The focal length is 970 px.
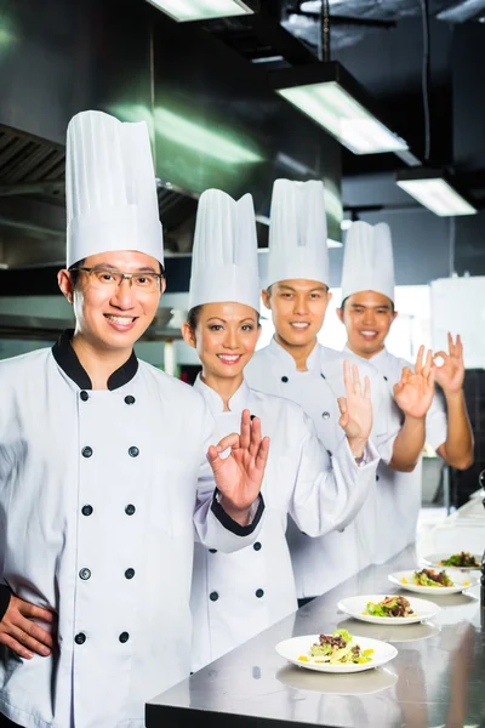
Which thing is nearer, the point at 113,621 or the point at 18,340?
the point at 113,621

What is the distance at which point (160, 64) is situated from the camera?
3695 mm

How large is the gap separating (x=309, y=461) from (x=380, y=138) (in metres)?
1.93

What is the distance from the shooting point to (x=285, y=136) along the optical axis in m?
5.01

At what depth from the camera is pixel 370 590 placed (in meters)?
2.61

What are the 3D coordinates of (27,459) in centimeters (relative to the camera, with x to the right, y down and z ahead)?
(-48, 21, 214)

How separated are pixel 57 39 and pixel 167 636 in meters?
1.87

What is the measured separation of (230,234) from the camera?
3014 millimetres

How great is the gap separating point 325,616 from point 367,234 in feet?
7.98

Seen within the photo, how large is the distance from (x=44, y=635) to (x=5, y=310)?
1.93m

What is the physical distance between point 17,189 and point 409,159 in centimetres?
277

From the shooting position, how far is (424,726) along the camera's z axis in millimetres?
1618

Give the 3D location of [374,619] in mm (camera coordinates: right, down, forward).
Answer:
(301, 584, 2211)

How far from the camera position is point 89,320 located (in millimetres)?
2184

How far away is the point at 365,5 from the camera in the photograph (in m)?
5.96

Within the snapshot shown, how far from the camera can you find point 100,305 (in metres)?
2.17

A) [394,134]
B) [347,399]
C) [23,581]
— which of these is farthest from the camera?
[394,134]

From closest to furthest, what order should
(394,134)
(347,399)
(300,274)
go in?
(347,399), (300,274), (394,134)

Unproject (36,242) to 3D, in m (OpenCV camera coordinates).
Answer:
(-0.81, -0.48, 3.80)

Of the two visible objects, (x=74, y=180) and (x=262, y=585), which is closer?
(x=74, y=180)

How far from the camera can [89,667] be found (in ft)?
6.93

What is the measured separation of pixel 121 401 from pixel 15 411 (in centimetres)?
24

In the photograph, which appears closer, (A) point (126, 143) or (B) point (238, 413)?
(A) point (126, 143)
